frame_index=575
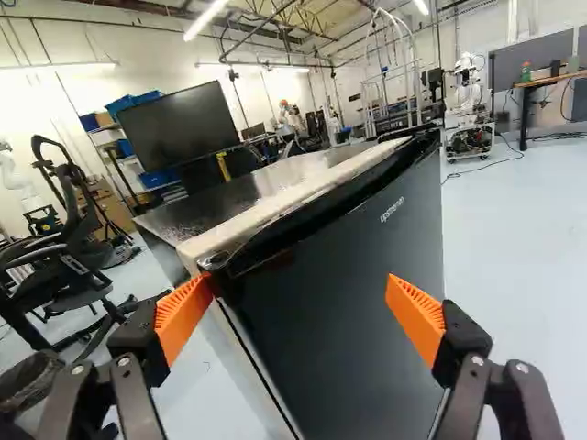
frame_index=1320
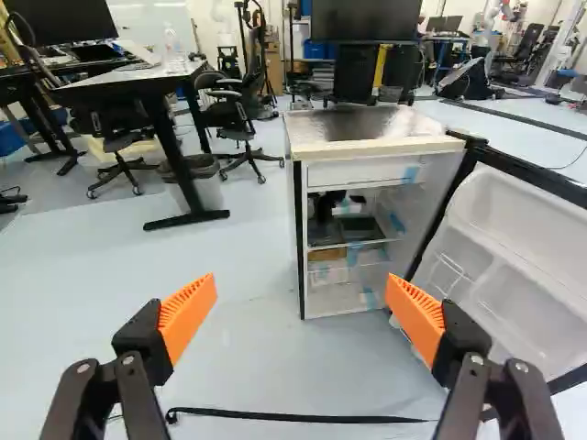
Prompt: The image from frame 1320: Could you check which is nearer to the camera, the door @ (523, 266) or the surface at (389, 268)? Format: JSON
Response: {"answer": "door @ (523, 266)"}

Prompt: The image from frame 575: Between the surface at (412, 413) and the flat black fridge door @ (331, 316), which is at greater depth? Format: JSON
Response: {"answer": "surface at (412, 413)"}

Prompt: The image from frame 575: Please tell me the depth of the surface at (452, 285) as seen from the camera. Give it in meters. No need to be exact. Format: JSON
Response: {"answer_m": 1.1}

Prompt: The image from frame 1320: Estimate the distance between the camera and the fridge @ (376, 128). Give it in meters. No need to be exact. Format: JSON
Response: {"answer_m": 0.6}

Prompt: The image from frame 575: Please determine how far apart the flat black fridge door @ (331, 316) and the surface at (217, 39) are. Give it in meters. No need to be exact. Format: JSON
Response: {"answer_m": 7.7}

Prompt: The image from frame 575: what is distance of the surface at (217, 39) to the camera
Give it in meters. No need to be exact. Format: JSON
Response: {"answer_m": 5.6}

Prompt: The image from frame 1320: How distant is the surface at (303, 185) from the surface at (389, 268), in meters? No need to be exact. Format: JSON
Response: {"answer_m": 0.6}

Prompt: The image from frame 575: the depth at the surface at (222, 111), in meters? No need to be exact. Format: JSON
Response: {"answer_m": 2.8}

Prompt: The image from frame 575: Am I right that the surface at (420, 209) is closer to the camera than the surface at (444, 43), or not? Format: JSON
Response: {"answer": true}

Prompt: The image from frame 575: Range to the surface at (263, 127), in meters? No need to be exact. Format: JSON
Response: {"answer_m": 6.8}

